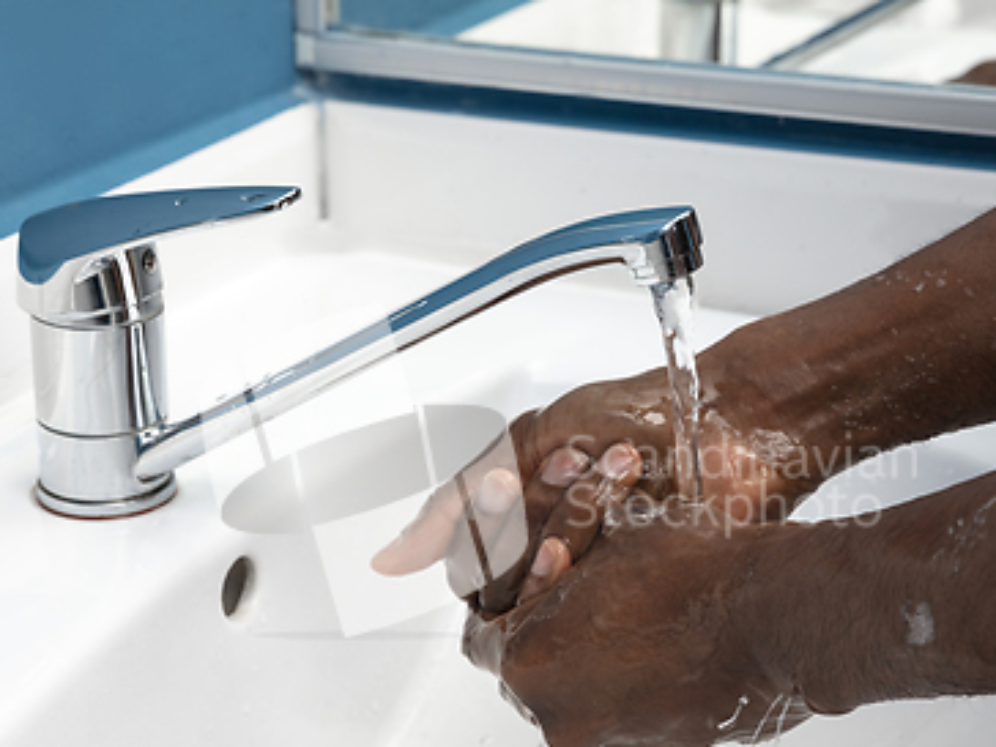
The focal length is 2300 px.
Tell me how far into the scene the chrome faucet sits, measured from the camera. Roughly 74.3 centimeters
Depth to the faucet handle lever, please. Roughly 71.4 centimeters
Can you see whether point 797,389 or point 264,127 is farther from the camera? Point 264,127
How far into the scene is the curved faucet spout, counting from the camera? Roughly 72.1 centimeters
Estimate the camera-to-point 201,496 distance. Roughly 81.3 centimeters
